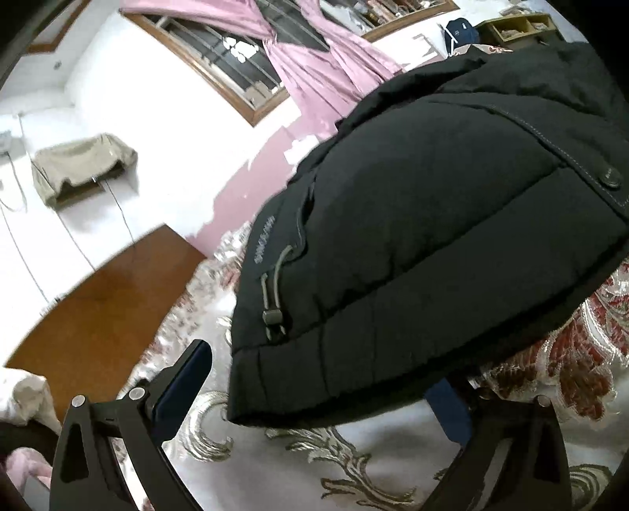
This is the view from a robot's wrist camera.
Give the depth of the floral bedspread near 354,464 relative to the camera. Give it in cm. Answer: 9.1 cm
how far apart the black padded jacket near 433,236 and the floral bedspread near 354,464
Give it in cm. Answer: 11.2 cm
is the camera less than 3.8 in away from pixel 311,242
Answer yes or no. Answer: No
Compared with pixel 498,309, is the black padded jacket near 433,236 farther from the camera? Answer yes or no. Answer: Yes
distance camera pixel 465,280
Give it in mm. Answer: 69 mm
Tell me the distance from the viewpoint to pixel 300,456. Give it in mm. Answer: 107 mm
